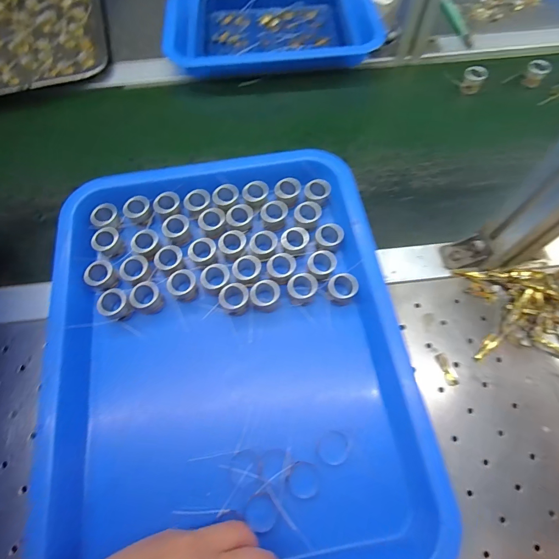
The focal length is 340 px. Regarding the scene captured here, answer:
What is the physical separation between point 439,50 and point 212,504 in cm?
61.9

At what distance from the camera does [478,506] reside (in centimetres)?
26.7

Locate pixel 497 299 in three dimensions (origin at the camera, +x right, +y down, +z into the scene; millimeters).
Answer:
(211, 19, 328)

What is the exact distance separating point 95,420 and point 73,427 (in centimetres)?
1.6

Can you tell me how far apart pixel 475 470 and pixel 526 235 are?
0.652 ft

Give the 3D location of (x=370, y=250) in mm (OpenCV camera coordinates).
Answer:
(86, -28, 319)

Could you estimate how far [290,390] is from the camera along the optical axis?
29.3 cm

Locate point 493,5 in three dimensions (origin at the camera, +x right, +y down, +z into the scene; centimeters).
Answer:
(32.5, -41.6, 51.4)

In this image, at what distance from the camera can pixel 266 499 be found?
266 millimetres

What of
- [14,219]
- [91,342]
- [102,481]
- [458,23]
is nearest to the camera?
[102,481]

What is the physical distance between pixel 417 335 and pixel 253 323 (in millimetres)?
154

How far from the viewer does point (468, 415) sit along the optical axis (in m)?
0.292

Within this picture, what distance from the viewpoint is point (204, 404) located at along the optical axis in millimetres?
297

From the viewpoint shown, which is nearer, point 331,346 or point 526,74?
point 331,346

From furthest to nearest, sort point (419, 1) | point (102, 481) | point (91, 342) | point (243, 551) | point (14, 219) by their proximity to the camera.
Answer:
point (419, 1) → point (14, 219) → point (91, 342) → point (102, 481) → point (243, 551)

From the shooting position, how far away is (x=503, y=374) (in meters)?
0.304

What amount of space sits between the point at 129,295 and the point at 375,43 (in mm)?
451

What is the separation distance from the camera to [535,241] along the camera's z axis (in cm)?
29.0

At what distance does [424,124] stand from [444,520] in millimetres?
424

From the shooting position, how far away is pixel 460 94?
0.453 m

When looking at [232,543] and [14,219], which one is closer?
[232,543]

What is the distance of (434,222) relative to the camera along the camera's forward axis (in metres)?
0.376

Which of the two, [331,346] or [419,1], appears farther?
[419,1]
